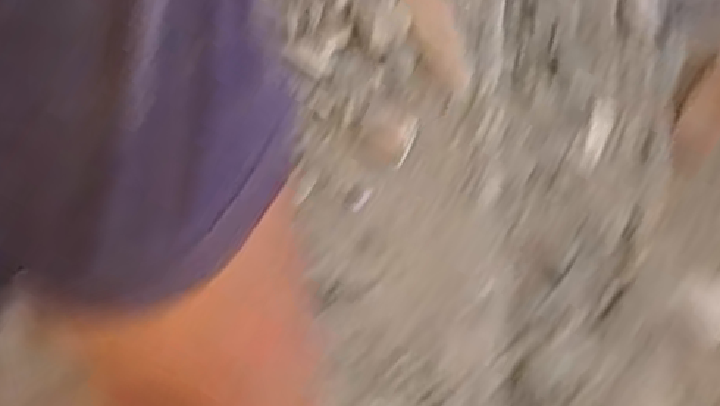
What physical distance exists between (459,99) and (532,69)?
25.0 cm

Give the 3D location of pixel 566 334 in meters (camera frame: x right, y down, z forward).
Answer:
(0.255, 0.163, 1.095)

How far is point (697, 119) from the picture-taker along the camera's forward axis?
155.2 centimetres

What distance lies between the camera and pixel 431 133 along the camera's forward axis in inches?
39.02

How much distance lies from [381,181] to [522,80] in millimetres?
342

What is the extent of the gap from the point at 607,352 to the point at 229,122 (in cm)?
98.7

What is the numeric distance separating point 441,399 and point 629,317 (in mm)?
347

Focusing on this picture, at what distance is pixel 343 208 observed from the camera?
0.958m

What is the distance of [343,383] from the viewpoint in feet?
3.142

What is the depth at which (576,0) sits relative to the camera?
4.101 ft

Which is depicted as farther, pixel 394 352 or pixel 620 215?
pixel 620 215

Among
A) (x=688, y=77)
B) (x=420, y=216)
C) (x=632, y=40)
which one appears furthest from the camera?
(x=688, y=77)

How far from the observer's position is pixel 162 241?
20.5cm

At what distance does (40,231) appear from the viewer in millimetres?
202

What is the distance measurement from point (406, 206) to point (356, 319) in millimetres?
138

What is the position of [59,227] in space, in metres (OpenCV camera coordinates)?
(-0.070, 0.006, 0.200)

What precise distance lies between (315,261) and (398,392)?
0.555 ft

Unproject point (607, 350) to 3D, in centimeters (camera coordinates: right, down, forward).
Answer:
(31.1, 18.6, 111.6)

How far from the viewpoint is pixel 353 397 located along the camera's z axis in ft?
3.120

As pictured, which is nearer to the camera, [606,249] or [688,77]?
[606,249]

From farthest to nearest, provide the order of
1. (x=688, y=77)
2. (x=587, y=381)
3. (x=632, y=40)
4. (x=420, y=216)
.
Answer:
(x=688, y=77), (x=632, y=40), (x=587, y=381), (x=420, y=216)

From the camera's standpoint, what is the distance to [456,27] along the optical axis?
0.985 m
